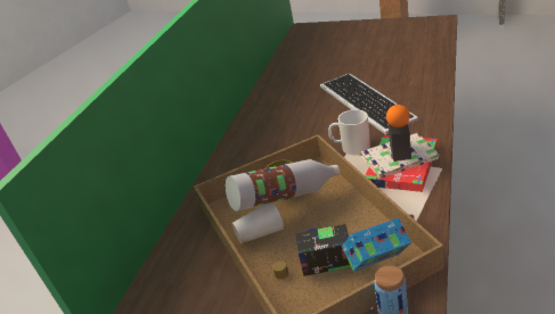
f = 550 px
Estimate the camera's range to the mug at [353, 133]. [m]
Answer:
1.64
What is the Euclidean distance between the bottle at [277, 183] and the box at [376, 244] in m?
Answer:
0.32
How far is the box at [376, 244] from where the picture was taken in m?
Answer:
1.20
